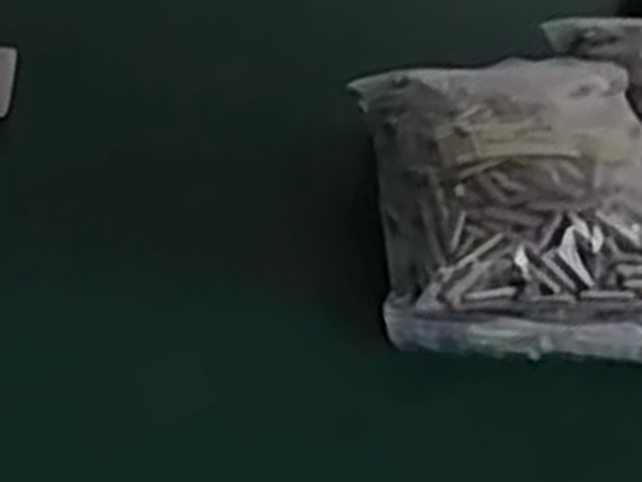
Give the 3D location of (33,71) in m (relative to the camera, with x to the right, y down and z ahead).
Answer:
(-0.178, -0.107, 0.732)

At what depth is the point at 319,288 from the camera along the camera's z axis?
656 mm

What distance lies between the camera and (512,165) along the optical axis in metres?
0.593

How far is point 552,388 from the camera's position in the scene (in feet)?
1.922

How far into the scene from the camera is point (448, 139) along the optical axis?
2.000 ft

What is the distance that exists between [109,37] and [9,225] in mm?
132

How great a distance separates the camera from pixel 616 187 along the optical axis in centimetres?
59.0

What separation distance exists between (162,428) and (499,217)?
0.809 feet

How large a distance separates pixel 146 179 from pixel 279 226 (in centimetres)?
9.6

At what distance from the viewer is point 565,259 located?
0.566 meters

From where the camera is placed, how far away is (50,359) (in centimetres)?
72.0

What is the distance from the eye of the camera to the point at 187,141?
2.304ft

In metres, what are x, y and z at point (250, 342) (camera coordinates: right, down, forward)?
(-0.040, 0.057, 0.678)

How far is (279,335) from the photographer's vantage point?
26.31 inches

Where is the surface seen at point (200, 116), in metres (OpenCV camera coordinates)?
(-0.070, -0.072, 0.696)

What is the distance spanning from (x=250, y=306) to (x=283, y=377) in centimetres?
4.4

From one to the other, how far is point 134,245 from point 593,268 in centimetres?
27.1

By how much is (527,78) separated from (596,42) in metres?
0.124
